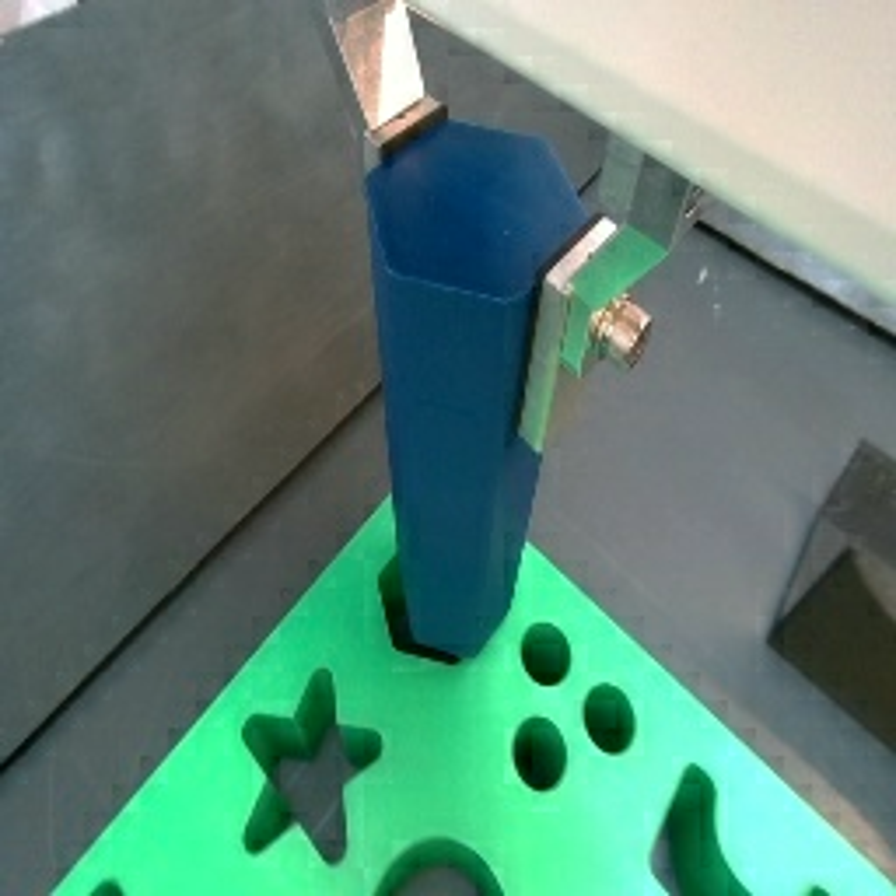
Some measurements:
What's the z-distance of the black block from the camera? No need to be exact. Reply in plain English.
About 0.25 m.

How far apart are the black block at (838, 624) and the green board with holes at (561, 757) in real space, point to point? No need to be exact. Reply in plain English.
About 0.14 m, straight-line.

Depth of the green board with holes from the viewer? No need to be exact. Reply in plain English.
Around 0.22 m.

